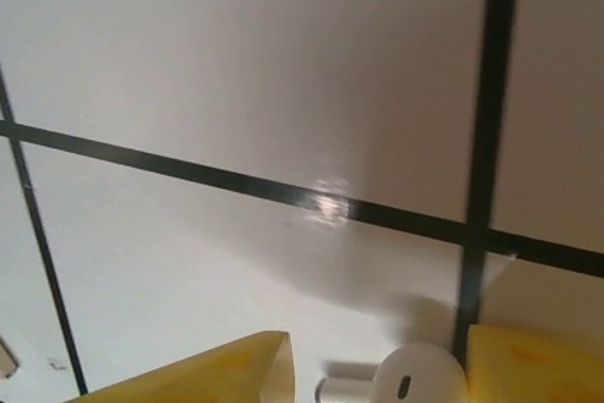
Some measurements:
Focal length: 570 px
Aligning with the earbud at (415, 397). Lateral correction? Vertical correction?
right: 0.6 cm and down: 0.3 cm
